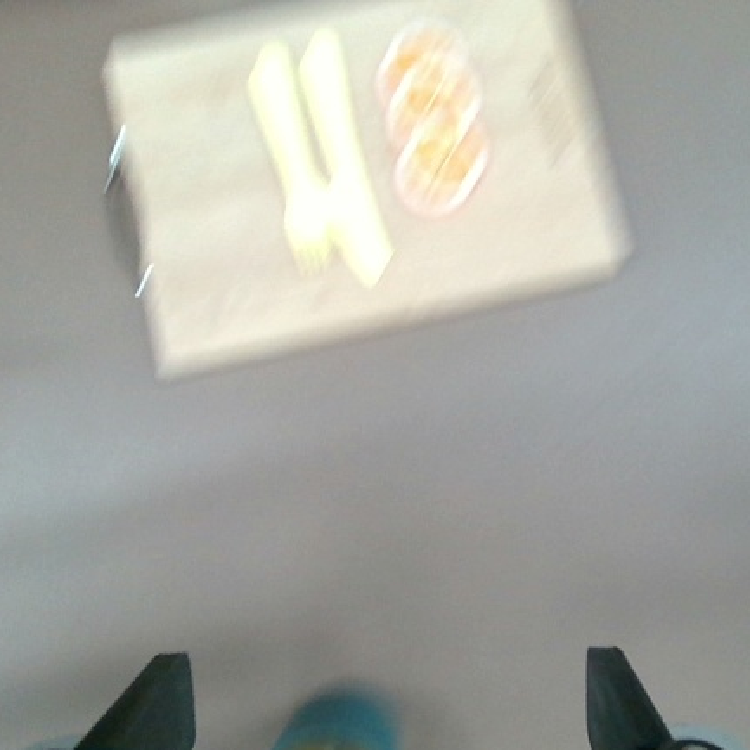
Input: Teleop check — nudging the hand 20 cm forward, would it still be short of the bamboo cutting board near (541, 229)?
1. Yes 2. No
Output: 1
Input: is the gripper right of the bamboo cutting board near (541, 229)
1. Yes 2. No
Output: 2
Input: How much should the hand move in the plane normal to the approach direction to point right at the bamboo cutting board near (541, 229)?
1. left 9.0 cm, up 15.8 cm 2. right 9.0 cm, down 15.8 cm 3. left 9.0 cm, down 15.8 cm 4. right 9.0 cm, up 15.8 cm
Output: 4
